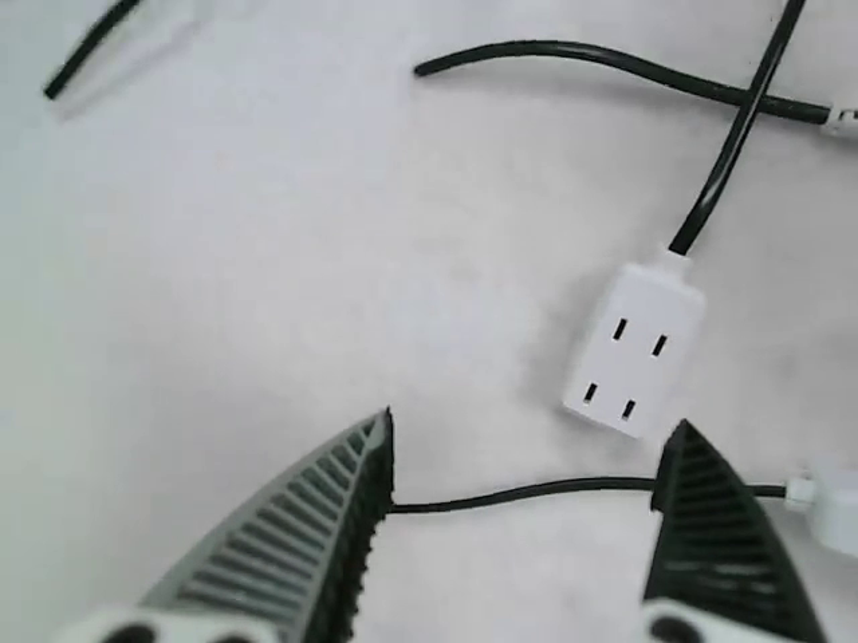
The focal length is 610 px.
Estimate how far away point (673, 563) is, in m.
0.087
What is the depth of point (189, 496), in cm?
21.9
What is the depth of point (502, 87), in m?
0.170
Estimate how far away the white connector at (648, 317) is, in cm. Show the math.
Physical span ≈ 5.2 cm
Edges: (606, 425), (674, 253)
Span in pixels = √((674 - 606)² + (425 - 253)²) = 185 px
Distance from the camera = focal length × physical span / span in pixels = 610 × 5.2 / 185 = 17.1 cm
